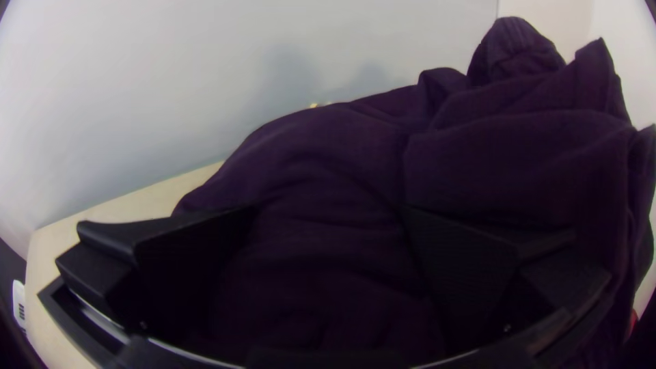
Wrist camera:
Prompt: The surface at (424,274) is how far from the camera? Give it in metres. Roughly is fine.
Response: 0.08 metres

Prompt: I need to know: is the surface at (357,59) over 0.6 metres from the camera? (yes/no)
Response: No

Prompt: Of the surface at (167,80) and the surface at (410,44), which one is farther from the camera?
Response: The surface at (410,44)

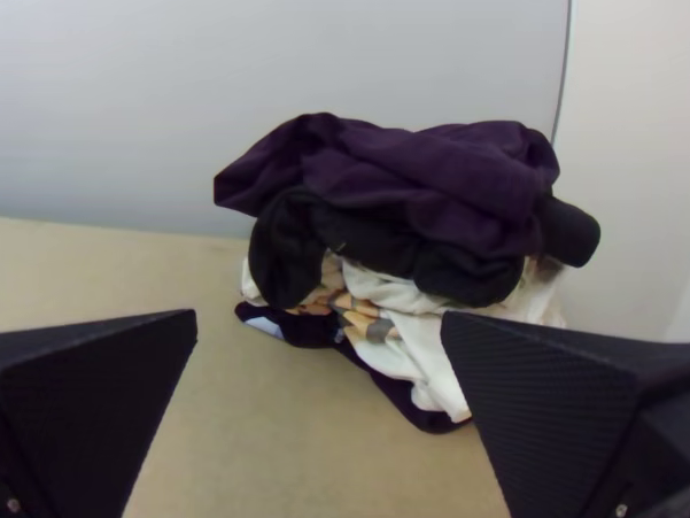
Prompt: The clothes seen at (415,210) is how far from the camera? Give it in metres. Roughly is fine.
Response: 0.24 metres

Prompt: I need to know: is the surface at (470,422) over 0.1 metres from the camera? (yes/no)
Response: Yes

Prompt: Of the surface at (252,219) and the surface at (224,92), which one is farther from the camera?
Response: The surface at (252,219)

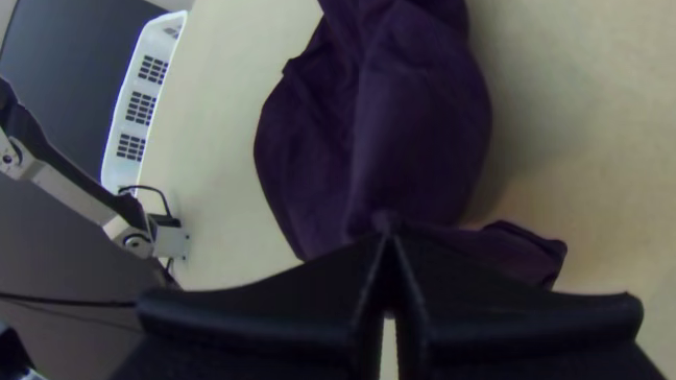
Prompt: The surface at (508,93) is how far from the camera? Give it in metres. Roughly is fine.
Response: 0.28 metres

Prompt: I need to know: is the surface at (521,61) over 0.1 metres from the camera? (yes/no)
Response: Yes

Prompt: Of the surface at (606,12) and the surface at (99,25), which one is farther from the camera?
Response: The surface at (99,25)

